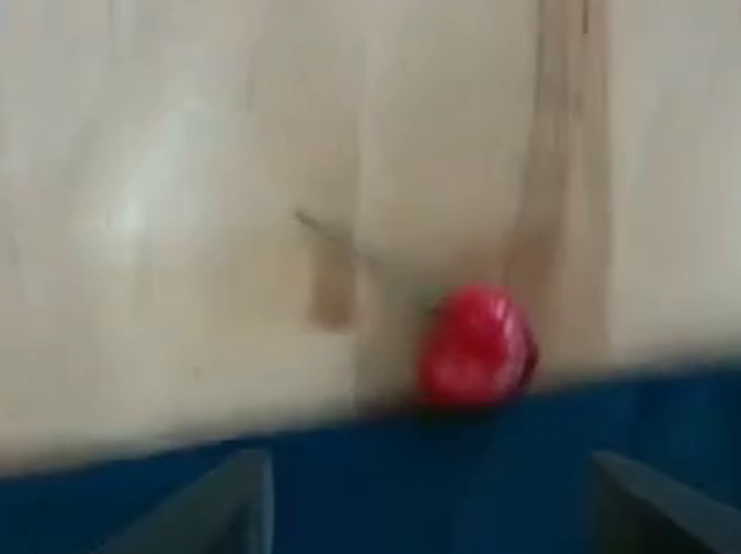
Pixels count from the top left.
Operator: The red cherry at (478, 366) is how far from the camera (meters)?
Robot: Maybe 0.160 meters.
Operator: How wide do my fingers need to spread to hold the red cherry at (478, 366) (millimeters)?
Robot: About 24 millimeters.
